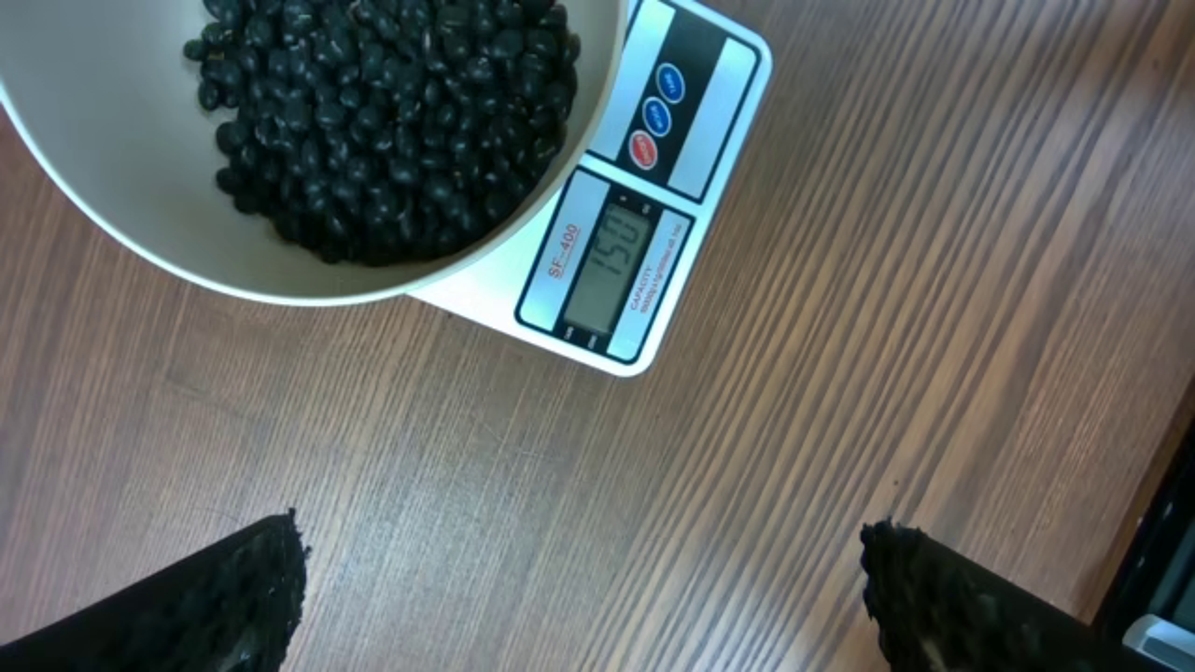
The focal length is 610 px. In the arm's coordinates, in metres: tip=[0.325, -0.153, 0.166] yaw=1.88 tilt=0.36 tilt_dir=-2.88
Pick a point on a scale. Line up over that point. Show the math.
Scale: pixel (579, 288)
Spot straight below the gripper: (589, 376)
Offset right in the image ~ -0.004 m
Offset up in the image ~ 0.040 m
Image right, in the arm's axes = (cos(yaw), sin(yaw)) = (cos(1.88), sin(1.88)) = (-0.304, 0.953)
Image up, in the arm's axes = (-sin(yaw), cos(yaw)) = (-0.953, -0.304)
Move = offset right * image right + offset up * image up = -0.004 * (-0.304, 0.953) + 0.040 * (-0.953, -0.304) = (-0.037, -0.016) m
Goal = tip + move = (0.325, -0.153) + (-0.037, -0.016) = (0.288, -0.169) m
Length of the move = sqrt((-0.037)**2 + (-0.016)**2) = 0.040 m
Lined up before moving (within 0.02 m)? 0.040 >= 0.02, so no
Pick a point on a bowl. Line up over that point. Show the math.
Bowl: pixel (98, 75)
Spot straight below the gripper: (589, 376)
Offset right in the image ~ -0.149 m
Offset up in the image ~ 0.104 m
Image right, in the arm's axes = (cos(yaw), sin(yaw)) = (cos(1.88), sin(1.88)) = (-0.304, 0.953)
Image up, in the arm's axes = (-sin(yaw), cos(yaw)) = (-0.953, -0.304)
Move = offset right * image right + offset up * image up = -0.149 * (-0.304, 0.953) + 0.104 * (-0.953, -0.304) = (-0.054, -0.174) m
Goal = tip + move = (0.325, -0.153) + (-0.054, -0.174) = (0.271, -0.327) m
Length of the move = sqrt((-0.054)**2 + (-0.174)**2) = 0.182 m
Lined up before moving (within 0.02 m)? 0.182 >= 0.02, so no
